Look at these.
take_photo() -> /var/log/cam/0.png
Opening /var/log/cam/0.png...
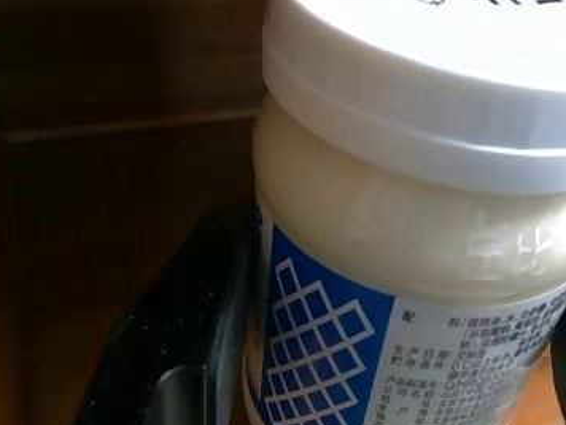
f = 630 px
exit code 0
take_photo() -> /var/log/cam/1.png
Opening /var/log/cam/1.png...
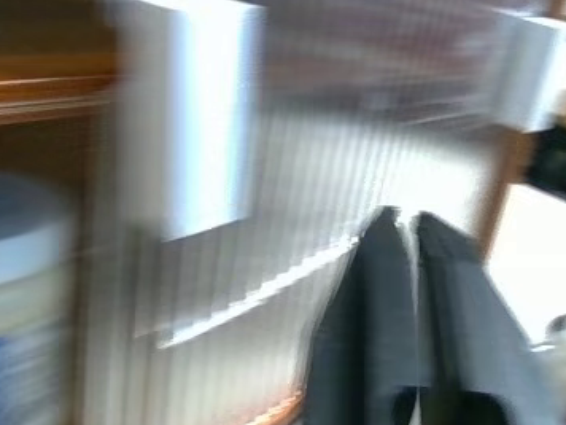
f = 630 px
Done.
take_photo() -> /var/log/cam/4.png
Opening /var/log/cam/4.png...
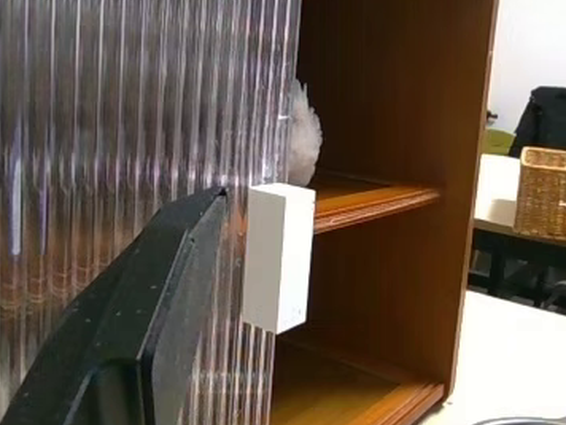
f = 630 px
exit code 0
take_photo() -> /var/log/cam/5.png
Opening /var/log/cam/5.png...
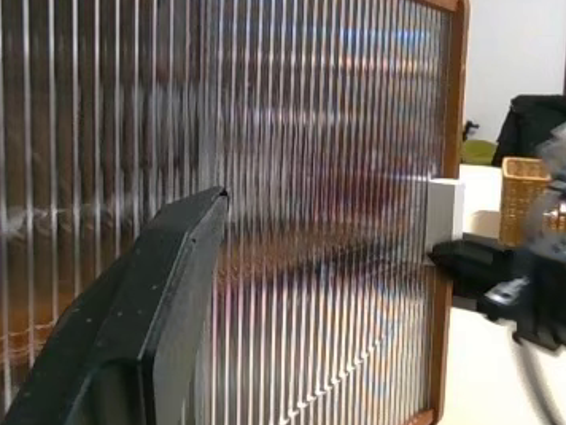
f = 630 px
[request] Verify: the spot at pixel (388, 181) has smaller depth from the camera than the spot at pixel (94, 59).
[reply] no
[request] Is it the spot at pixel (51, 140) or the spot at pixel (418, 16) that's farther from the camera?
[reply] spot at pixel (418, 16)
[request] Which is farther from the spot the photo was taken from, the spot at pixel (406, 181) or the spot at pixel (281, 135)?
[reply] spot at pixel (406, 181)
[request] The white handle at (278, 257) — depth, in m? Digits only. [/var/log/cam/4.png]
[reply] 0.252
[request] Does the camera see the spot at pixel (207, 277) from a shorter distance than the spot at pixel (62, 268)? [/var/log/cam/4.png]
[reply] yes
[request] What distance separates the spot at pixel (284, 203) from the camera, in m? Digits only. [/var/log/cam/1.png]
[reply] 0.236
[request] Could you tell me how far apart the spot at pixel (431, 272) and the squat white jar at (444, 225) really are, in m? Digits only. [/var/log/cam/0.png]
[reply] 0.006
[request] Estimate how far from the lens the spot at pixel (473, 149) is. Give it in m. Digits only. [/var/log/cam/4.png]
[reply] 0.420
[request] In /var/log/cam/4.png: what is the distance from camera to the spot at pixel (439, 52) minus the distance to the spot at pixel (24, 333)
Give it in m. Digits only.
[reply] 0.226
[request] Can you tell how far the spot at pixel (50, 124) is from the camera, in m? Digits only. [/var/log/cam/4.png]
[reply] 0.190
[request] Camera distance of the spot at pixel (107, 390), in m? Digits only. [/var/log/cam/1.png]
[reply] 0.216
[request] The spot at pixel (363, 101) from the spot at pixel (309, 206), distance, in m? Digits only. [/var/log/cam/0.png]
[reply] 0.017
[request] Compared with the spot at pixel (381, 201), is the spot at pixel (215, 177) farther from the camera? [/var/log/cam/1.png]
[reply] no
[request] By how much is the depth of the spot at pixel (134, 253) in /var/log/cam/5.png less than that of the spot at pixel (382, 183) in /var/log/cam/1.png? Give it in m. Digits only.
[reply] 0.195
